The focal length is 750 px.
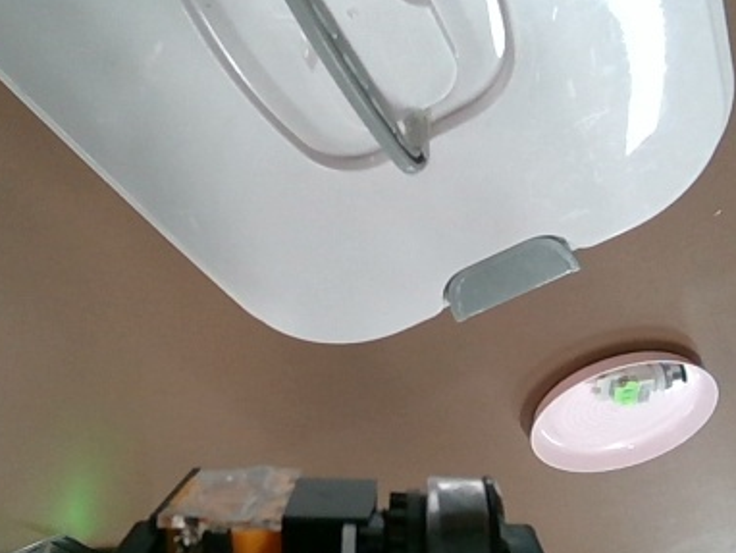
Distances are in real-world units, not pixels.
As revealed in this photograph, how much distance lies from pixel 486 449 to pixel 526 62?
0.546 m

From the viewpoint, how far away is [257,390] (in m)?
0.640

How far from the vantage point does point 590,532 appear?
0.922m

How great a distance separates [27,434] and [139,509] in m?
0.162

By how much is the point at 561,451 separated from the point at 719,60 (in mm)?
541

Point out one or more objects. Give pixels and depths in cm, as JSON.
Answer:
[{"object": "box lid", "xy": [334, 210], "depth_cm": 31.5}, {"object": "pink plate", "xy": [625, 413], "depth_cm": 71.3}]

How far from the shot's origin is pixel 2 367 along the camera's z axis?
22.91 inches

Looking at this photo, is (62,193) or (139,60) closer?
(139,60)

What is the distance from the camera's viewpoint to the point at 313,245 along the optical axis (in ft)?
1.074

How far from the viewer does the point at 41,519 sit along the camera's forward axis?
0.745 metres

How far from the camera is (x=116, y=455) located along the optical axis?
68.2 cm

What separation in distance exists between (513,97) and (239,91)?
0.103m

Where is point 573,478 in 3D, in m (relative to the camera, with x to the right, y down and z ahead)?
(0.228, 0.225, 0.820)

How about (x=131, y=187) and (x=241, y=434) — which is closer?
(x=131, y=187)

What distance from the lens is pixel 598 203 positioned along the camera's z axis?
32.6 centimetres

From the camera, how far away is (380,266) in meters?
0.339

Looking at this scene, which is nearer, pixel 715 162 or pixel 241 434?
pixel 715 162

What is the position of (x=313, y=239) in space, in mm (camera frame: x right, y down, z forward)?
(-24, -16, 325)
